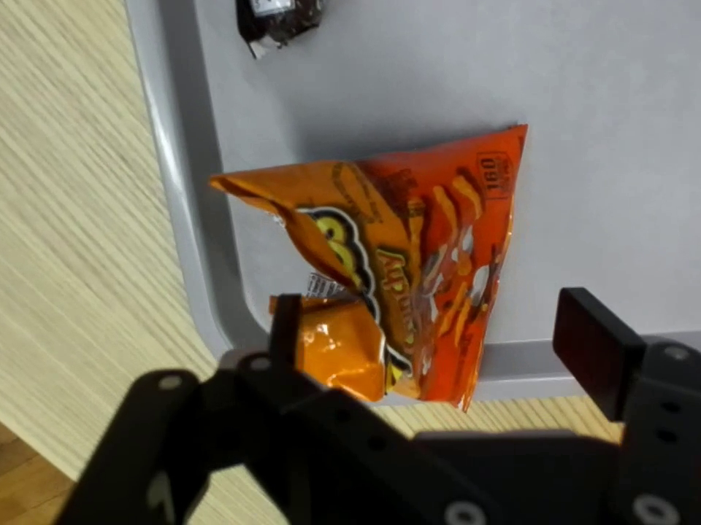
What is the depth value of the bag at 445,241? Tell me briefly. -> The camera is separated from the bag at 445,241 by 0.172 m.
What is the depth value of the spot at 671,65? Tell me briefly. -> The camera is separated from the spot at 671,65 by 0.201 m.
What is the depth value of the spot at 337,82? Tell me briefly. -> The camera is separated from the spot at 337,82 by 0.202 m.
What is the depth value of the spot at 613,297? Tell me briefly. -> The camera is separated from the spot at 613,297 by 0.240 m.
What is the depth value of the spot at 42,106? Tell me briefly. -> The camera is separated from the spot at 42,106 by 0.206 m.
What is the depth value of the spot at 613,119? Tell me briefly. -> The camera is separated from the spot at 613,119 by 0.209 m.
